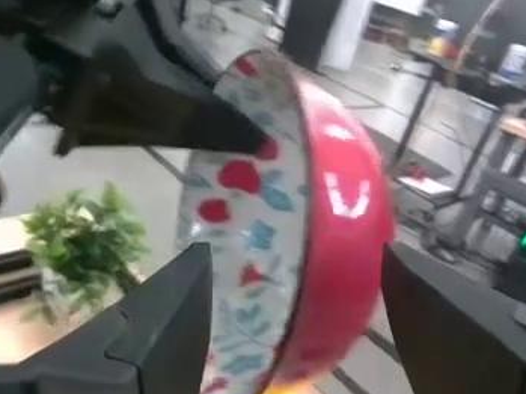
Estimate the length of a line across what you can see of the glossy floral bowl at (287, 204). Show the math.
Physical size: about 12.4 cm
Opposite edges: (259, 52), (306, 379)
Apparent size = sqrt((306 - 259)^2 + (379 - 52)^2) = 330 px
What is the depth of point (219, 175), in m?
0.24
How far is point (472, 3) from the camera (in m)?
2.94
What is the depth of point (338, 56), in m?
4.88
